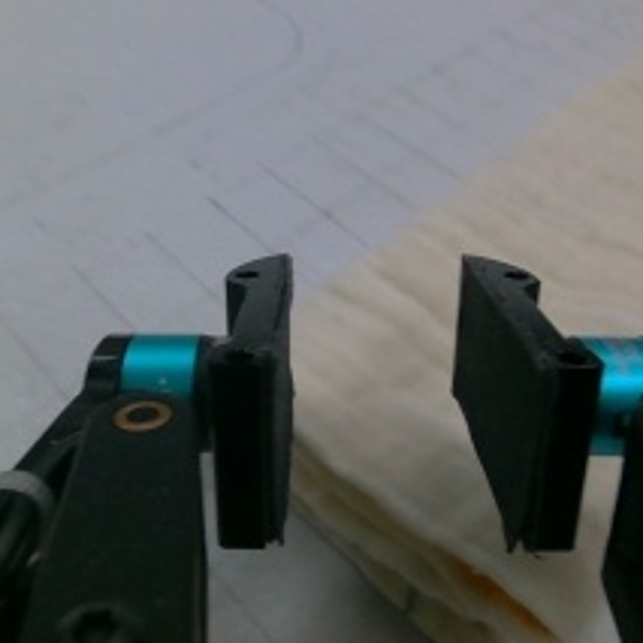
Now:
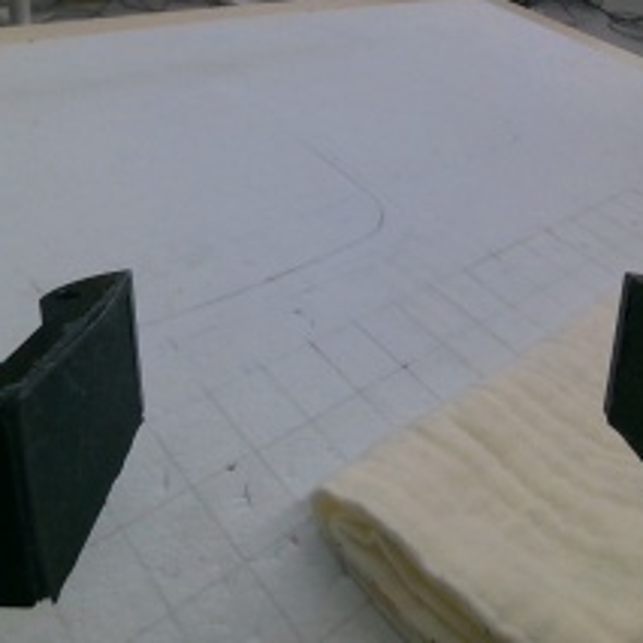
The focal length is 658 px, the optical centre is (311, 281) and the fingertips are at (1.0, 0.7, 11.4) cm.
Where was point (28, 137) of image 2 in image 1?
out of view
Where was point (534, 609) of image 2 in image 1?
[472, 501]
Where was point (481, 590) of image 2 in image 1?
[404, 485]
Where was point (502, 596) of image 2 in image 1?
[429, 490]
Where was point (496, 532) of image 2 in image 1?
[430, 407]
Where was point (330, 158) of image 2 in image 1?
out of view
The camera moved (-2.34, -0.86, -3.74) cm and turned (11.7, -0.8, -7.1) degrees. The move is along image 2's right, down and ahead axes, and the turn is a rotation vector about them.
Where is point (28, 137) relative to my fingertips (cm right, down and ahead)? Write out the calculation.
In image 1: out of view, so can't triangulate
Estimated depth ≈ 28.3 cm
Right of the camera = (x - centre x) * depth / focal length = (28 - 311) * 28.3 / 658 = -12.2 cm
Down from the camera = (y - centre y) * depth / focal length = (137 - 281) * 28.3 / 658 = -6.2 cm
From the fingertips = (right, down, depth) - fingertips = (-12.2, -6.2, 28.3) - (1.0, 0.7, 11.4) = (-13.2, -6.9, 16.9) cm
Would the fingertips close on that exact spot? no
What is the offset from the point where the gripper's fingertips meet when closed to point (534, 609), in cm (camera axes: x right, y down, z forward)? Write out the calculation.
In image 1: (472, 501)
Lens distortion: small
With the camera's turn undone = (472, 501) rotated by (-11.7, 0.8, 7.1) degrees = (458, 686)
Shift in y = 686 - 609 = 77 px
Pixels from centre = 686 - 281 = 405 px
Depth = (focal length * move down - pixels from centre * move ahead) / shift = (658 * (-0.86) - 405 * (-3.74)) / 77 = (-565.88 - (-1514.7)) / 77 = 948.82 / 77 = 12.3 cm
Right of the camera = (x - centre x) * depth / focal length = (534 - 311) * 12.3 / 658 = 4.2 cm
Down from the camera = (y - centre y) * depth / focal length = (609 - 281) * 12.3 / 658 = 6.1 cm
From the fingertips = (right, down, depth) - fingertips = (4.2, 6.1, 12.3) - (1.0, 0.7, 11.4) = (3.2, 5.4, 0.9) cm
Would the fingertips close on that exact spot? no
